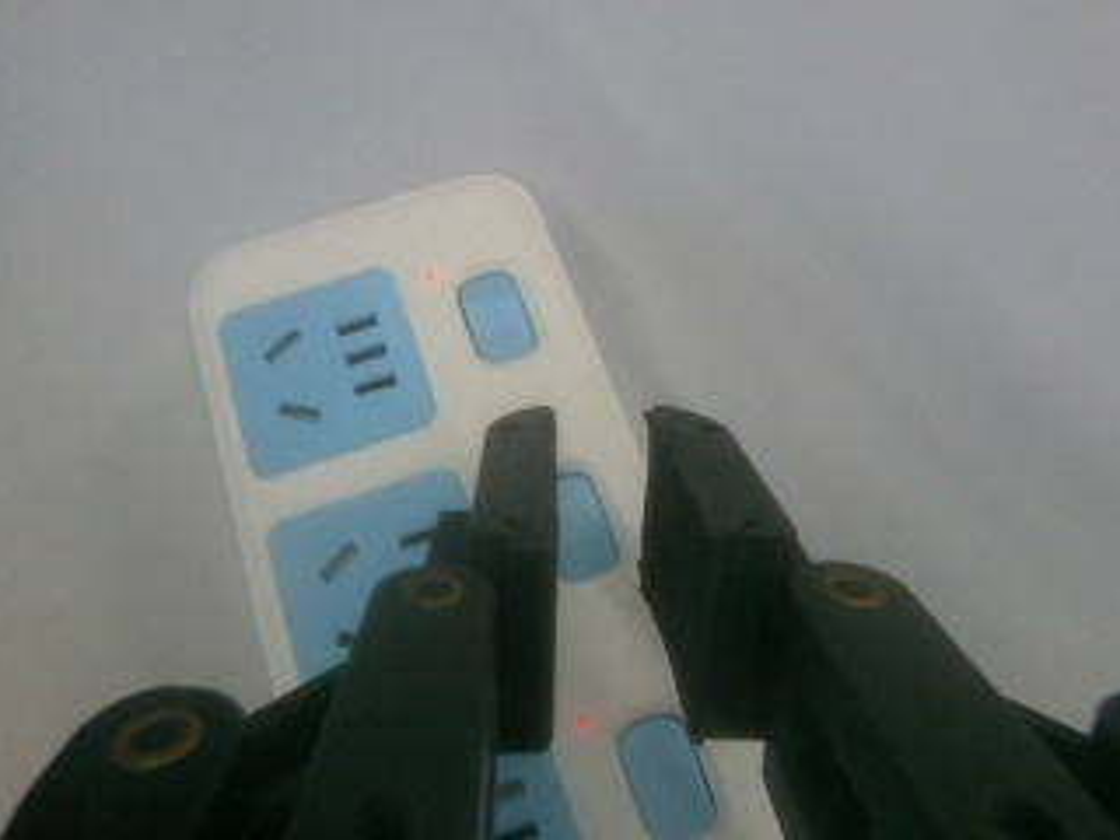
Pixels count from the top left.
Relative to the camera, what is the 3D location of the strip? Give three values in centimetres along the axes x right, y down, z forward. (-2.9, -0.3, 13.8)
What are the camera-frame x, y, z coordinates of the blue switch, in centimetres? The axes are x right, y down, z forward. (-0.7, -1.9, 14.5)
